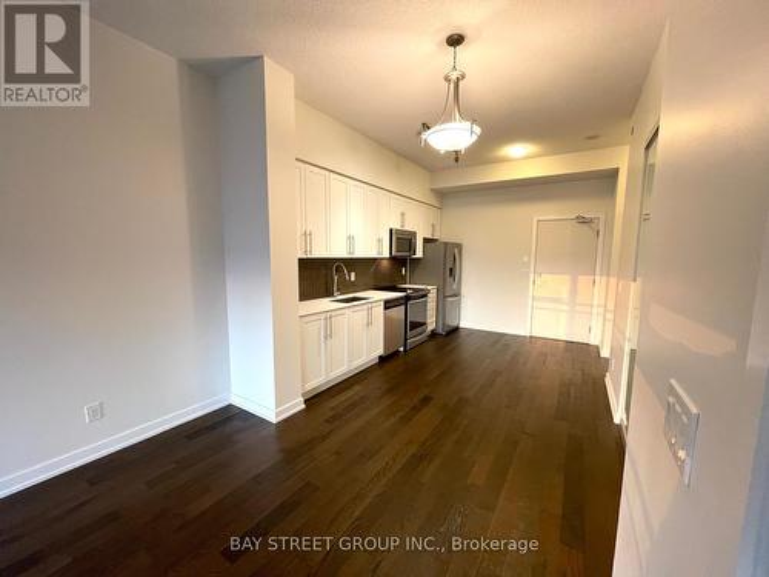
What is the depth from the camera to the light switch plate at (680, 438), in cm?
58.8
